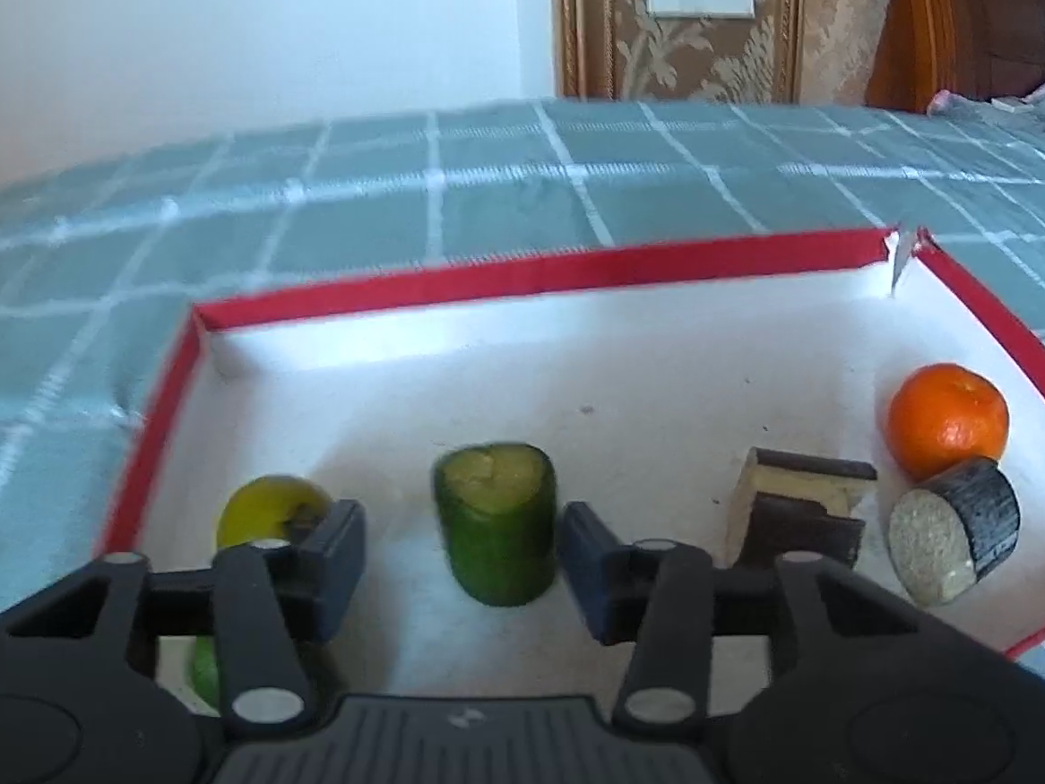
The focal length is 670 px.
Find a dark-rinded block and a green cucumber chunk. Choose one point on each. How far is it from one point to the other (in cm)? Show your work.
Dark-rinded block: pixel (798, 516), depth ~ 14.8 cm
Green cucumber chunk: pixel (497, 525), depth ~ 15.4 cm
Difference across the image ~ 7.5 cm
Depth difference = 15.4 - 14.8 = 0.6 cm
Straight-line distance = sqrt(difference across the image**2 + depth difference**2) = sqrt(7.5**2 + 0.6**2) = 7.5 cm
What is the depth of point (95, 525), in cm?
19.6
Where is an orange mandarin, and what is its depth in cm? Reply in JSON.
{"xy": [950, 417], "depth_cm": 16.8}
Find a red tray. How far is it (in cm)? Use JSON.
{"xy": [1022, 358], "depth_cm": 19.4}
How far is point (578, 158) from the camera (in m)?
0.431
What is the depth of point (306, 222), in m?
0.376
